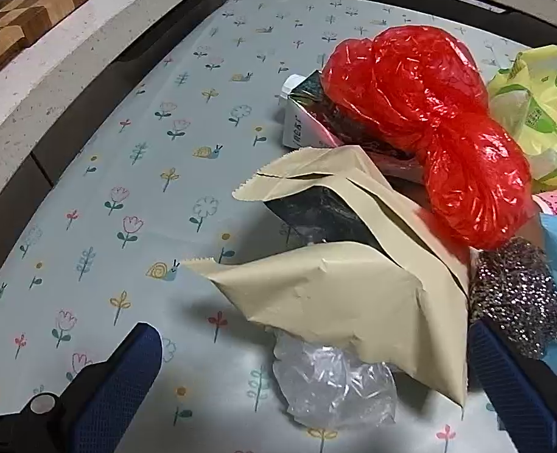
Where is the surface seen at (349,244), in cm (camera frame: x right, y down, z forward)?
(2.7, 0.7, 14.0)

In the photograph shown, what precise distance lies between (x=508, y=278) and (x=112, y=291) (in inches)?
8.37

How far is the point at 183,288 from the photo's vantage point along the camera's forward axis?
0.21m

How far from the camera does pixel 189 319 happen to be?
20.0 centimetres

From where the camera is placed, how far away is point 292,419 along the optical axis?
0.555ft

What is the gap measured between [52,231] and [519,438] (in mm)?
282

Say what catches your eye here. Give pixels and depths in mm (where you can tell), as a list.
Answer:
- beige paper bag [341,297]: 139 mm
- steel wool scourer [520,296]: 135 mm
- red plastic bag [431,121]: 172 mm
- clear plastic scrap [334,386]

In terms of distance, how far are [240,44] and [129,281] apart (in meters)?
0.27

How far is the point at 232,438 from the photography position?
0.16 meters

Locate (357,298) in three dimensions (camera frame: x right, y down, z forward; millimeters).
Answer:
(30, 27, 139)

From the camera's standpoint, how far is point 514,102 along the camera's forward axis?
0.19 metres

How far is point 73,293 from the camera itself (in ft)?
0.69

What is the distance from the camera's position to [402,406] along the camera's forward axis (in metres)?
0.17

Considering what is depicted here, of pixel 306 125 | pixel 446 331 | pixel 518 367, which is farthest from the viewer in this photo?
pixel 306 125

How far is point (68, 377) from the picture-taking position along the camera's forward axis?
0.590 ft

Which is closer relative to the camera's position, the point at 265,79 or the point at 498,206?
the point at 498,206

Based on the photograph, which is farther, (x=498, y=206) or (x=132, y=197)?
(x=132, y=197)

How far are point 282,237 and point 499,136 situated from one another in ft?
0.45
